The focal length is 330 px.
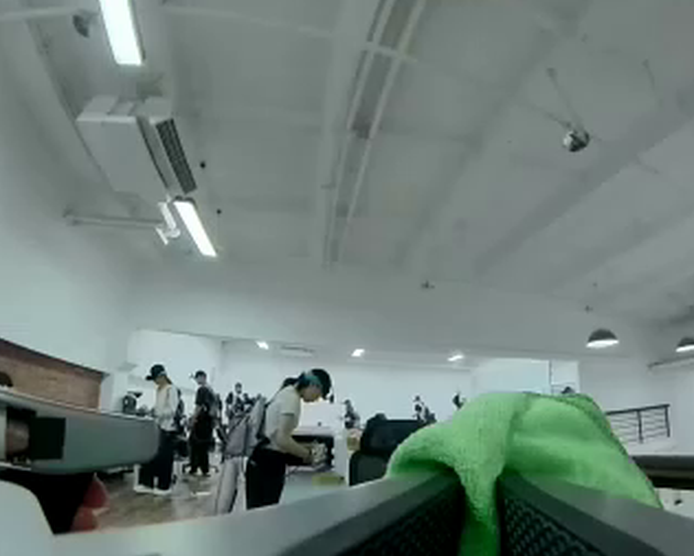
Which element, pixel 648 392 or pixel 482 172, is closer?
pixel 482 172

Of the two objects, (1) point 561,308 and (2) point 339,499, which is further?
(1) point 561,308

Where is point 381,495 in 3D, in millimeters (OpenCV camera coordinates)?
(5, 57, 79)

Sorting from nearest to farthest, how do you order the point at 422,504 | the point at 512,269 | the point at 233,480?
1. the point at 422,504
2. the point at 233,480
3. the point at 512,269

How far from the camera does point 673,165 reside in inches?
82.51

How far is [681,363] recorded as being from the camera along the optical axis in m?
3.531

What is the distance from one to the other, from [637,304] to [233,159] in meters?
6.260

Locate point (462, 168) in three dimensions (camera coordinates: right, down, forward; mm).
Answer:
(1077, -1124, 3111)

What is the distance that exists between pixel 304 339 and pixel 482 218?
2927 mm

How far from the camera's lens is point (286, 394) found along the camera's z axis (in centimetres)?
214.0

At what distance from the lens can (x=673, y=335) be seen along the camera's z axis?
154.15 inches

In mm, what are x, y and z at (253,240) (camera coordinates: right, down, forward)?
(-1270, -501, 4795)

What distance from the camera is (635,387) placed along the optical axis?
13.413 ft

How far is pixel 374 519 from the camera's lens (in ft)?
0.222

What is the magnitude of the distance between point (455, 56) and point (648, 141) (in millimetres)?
1953

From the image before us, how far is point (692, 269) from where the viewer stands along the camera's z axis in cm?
302.6

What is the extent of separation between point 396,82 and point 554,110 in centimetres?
132.8

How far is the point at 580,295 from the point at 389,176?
12.830ft

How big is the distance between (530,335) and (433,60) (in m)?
4.351

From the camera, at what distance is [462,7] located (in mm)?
1814

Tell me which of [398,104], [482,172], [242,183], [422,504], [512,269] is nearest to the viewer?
[422,504]

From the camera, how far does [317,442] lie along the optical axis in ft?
7.313
